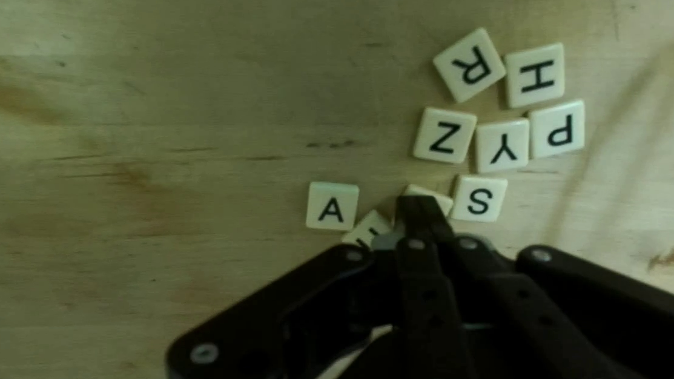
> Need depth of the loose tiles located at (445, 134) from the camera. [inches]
6.2 inches
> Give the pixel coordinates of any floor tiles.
not visible
